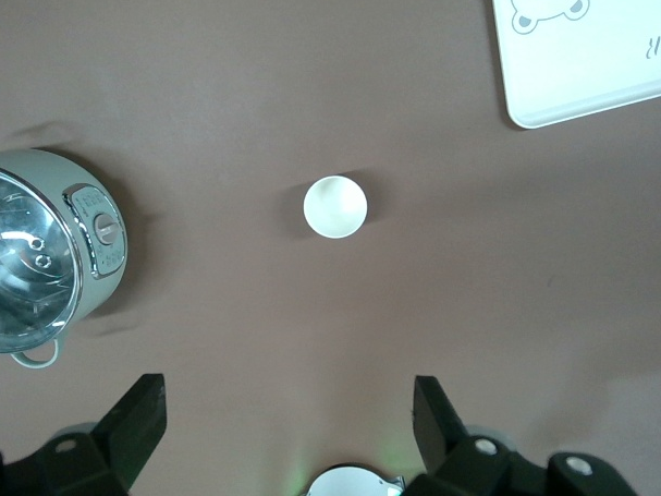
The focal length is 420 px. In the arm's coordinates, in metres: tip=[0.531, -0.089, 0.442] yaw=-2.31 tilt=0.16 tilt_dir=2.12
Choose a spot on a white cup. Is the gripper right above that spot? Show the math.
White cup: pixel (335, 206)
Where the gripper would land: (321, 211)
Gap right in the image: about 0.019 m
Gap up in the image: about 0.004 m
Image right, in the arm's axes = (cos(yaw), sin(yaw)) = (cos(-2.31), sin(-2.31)) = (-0.674, -0.739)
Image up, in the arm's axes = (-sin(yaw), cos(yaw)) = (0.739, -0.674)
Move = gap right * image right + gap up * image up = 0.019 * (-0.674, -0.739) + 0.004 * (0.739, -0.674) = (-0.010, -0.017) m
Target = tip + move = (0.531, -0.089) + (-0.010, -0.017) = (0.521, -0.106) m
Distance to move = sqrt((-0.010)^2 + (-0.017)^2) = 0.01972 m
Lined up (within 0.02 m)? 0.01972 < 0.02, so yes
